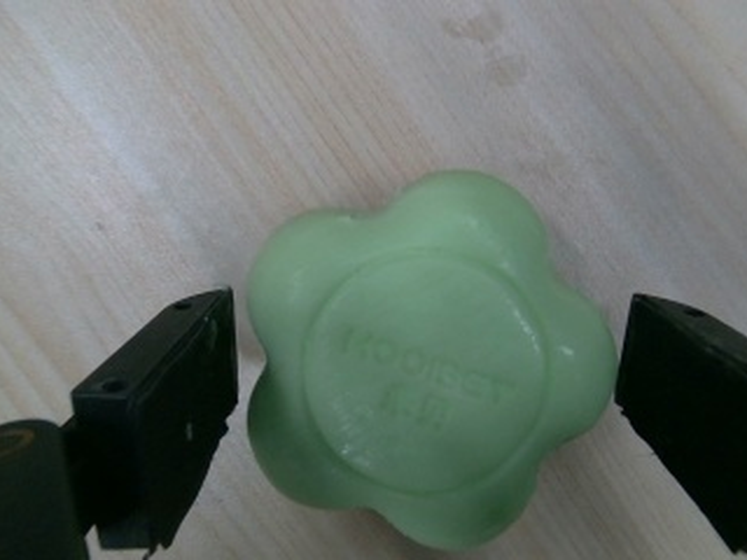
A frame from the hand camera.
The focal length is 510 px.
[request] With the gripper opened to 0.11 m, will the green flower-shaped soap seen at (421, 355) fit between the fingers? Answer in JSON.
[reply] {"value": true}
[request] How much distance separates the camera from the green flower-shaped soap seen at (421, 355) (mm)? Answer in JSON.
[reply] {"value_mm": 80}
